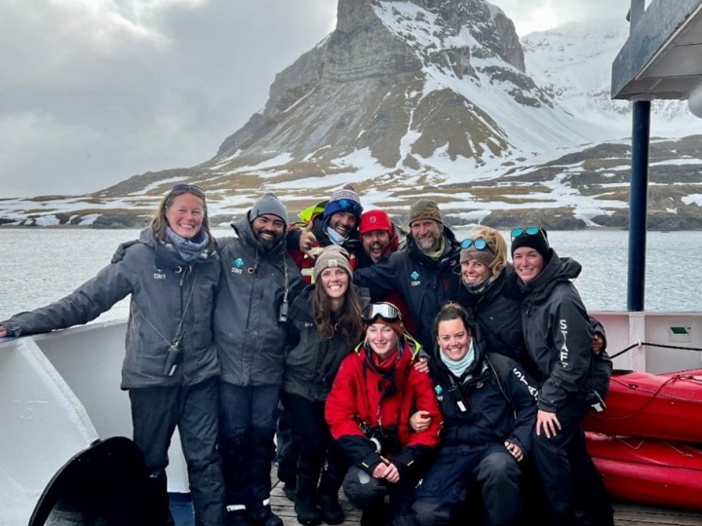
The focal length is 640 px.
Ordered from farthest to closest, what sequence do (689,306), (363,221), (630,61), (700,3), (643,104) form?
(689,306) → (643,104) → (630,61) → (363,221) → (700,3)

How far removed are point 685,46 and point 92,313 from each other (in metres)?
3.10

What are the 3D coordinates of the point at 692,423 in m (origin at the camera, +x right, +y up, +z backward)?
(1.51, -0.71, -2.75)

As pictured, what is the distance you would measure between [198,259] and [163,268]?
14 cm

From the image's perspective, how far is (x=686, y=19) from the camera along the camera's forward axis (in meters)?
2.60

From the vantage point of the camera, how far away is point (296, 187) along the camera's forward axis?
239 ft

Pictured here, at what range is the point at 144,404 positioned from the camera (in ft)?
8.14

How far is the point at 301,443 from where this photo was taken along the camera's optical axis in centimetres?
278

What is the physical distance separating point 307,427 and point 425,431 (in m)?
0.52

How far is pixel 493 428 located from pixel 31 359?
1774mm

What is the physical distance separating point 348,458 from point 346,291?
0.71m

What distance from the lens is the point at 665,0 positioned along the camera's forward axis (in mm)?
2940

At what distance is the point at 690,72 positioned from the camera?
3.71m

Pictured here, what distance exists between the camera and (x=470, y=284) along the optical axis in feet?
8.83

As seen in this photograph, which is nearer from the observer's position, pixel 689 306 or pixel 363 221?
pixel 363 221

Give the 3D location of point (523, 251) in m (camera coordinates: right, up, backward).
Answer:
(0.68, 0.04, -2.49)

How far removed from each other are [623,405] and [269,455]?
1.59m

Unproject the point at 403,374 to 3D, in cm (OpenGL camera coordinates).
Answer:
(22, -46, -262)

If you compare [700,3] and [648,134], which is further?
[648,134]

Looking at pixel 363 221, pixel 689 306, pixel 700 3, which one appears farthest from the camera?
pixel 689 306

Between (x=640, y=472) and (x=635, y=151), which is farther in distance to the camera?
(x=635, y=151)

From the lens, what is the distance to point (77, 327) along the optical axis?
2.88 meters

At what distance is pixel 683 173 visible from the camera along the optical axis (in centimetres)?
6918
